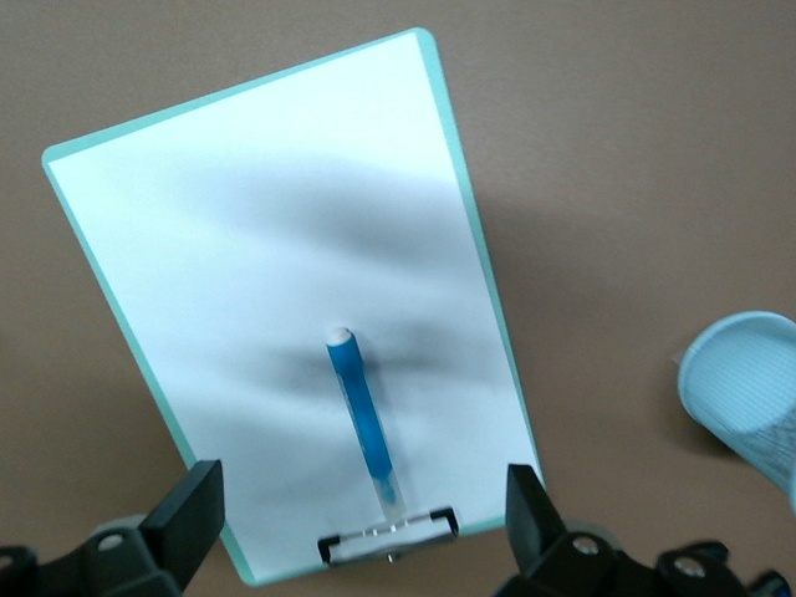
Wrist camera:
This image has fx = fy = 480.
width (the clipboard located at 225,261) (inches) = 8.7
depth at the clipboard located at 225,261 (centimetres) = 27.7
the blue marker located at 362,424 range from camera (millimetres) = 294
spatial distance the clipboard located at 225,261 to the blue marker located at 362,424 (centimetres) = 12.6
